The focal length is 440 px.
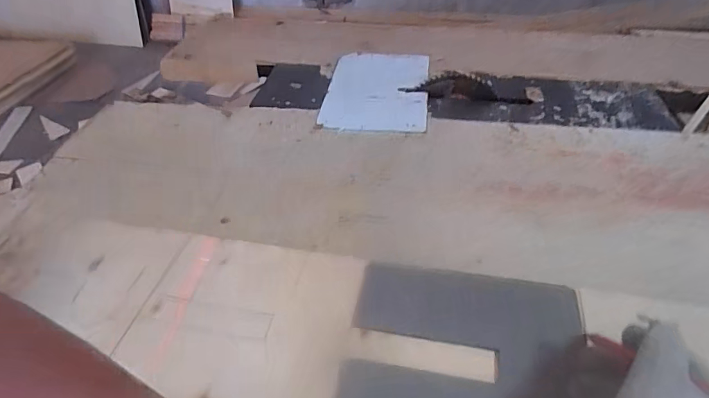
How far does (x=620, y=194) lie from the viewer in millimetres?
544

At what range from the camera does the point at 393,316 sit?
1.328 ft

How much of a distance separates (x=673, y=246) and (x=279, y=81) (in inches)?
24.96

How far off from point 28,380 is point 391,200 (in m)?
0.397

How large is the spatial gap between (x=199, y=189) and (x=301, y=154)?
14.6 centimetres

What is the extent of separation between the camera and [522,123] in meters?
0.661

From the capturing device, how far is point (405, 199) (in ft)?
1.818

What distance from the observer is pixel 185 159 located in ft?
2.089

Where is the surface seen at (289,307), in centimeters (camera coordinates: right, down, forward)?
(-6.2, 10.4, 42.6)

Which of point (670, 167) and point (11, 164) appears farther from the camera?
point (11, 164)

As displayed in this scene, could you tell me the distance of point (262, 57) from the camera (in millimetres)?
871

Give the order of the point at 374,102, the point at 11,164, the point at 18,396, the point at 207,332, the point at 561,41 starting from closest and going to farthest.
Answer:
the point at 18,396
the point at 207,332
the point at 374,102
the point at 561,41
the point at 11,164

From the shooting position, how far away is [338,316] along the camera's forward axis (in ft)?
1.354

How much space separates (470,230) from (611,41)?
1.880 ft

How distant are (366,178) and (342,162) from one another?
0.154 ft

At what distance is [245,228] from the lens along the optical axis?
0.529 meters

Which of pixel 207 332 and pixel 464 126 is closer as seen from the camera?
pixel 207 332

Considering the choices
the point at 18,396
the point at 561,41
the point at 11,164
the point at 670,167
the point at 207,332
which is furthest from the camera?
the point at 11,164

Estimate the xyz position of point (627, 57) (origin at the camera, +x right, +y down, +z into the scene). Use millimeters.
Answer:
(512, -265, 829)

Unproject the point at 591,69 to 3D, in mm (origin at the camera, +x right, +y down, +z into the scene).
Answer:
(449, -245, 836)

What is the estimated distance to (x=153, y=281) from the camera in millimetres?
451

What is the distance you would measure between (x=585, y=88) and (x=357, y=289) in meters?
0.546

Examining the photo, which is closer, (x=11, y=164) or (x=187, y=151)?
(x=187, y=151)
